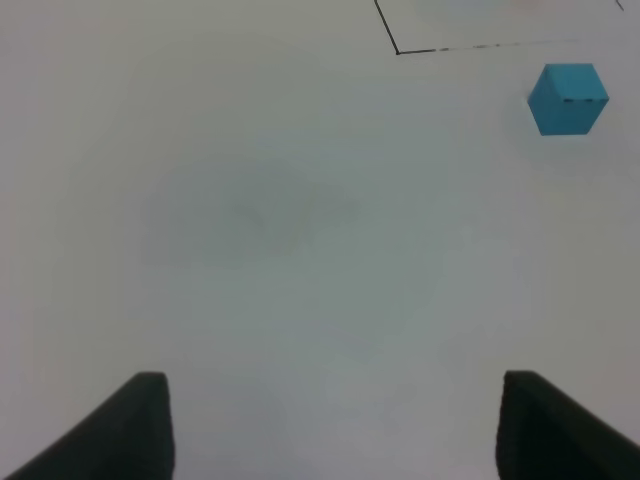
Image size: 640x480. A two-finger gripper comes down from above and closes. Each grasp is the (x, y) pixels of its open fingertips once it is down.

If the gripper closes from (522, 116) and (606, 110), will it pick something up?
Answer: Yes

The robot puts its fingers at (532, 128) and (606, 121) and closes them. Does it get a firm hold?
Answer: Yes

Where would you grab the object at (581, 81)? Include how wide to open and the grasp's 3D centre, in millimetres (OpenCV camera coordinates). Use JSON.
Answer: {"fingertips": [[509, 102], [611, 107]], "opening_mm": 83, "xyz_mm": [193, -105, 490]}

